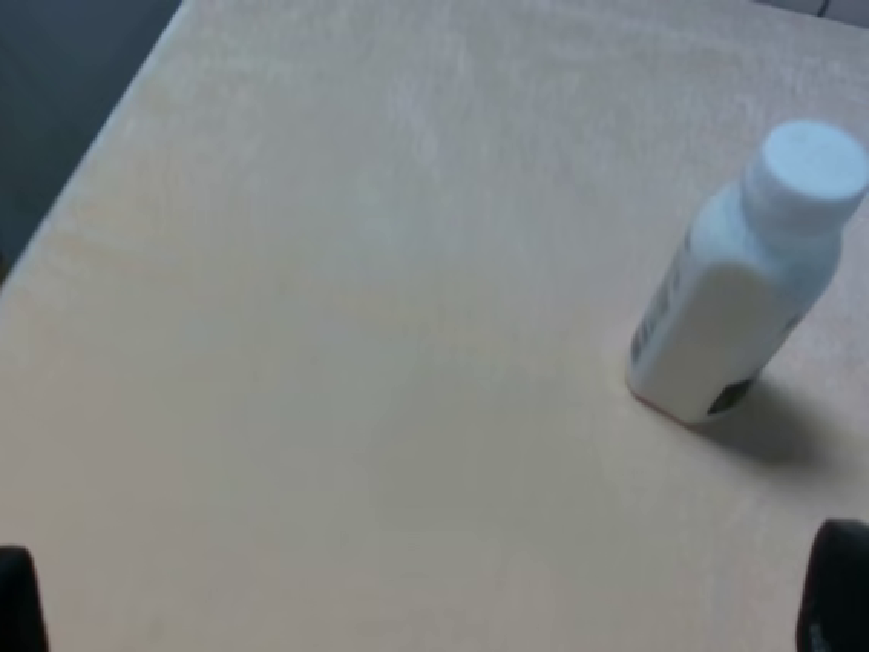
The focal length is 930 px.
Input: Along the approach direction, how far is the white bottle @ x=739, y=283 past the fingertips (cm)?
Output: 23.8 cm
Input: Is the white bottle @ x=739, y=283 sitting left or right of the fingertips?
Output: Right
